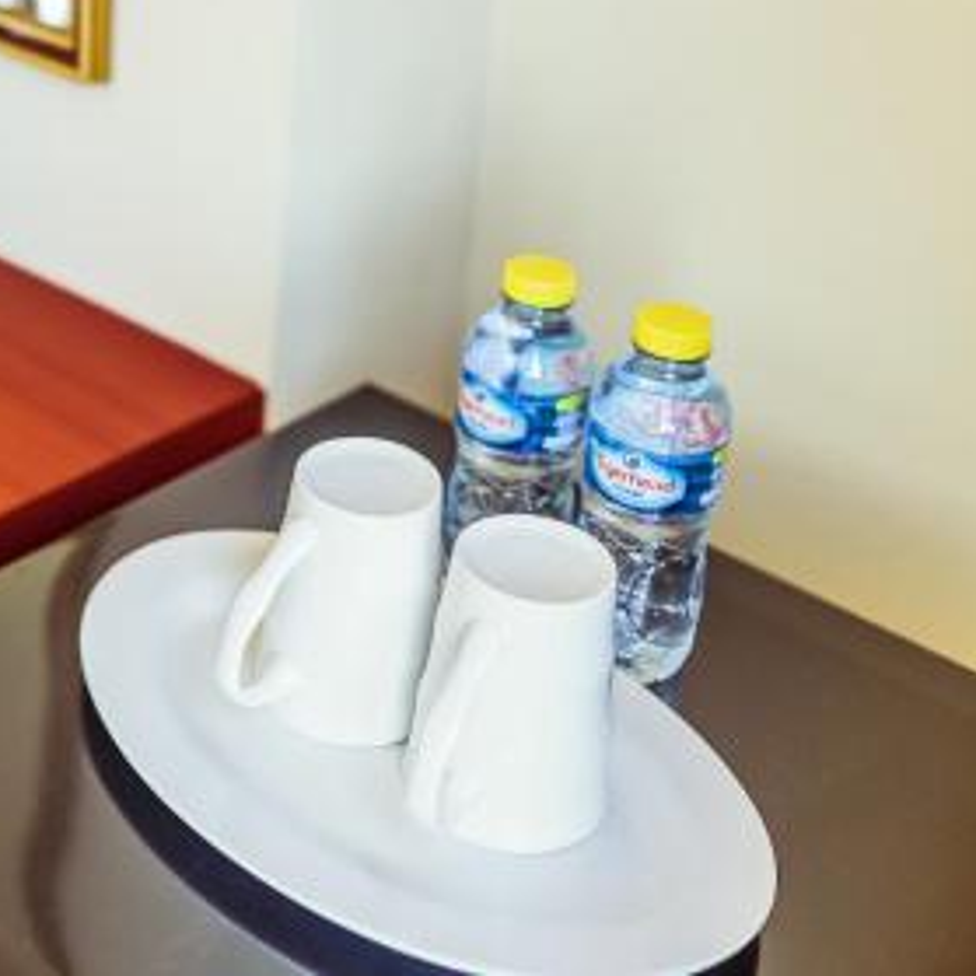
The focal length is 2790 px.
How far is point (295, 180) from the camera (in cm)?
145.2
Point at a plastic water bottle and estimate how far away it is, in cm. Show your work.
Pixel: (659, 484)
Endpoints: (648, 683), (666, 306)
Size in the image = √((666 - 648)² + (683 - 306)²) = 377 px
True size ≈ 16.9 cm
Depth = focal length · true size / size in the image = 2790 · 16.9 / 377 = 125.1 cm
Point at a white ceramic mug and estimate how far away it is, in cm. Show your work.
Pixel: (515, 690)
Endpoints: (498, 848), (536, 519)
Size in the image = √((536 - 498)² + (848 - 519)²) = 331 px
True size ≈ 13.6 cm
Depth = focal length · true size / size in the image = 2790 · 13.6 / 331 = 114.6 cm
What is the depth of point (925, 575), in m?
1.417
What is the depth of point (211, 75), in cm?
147.0
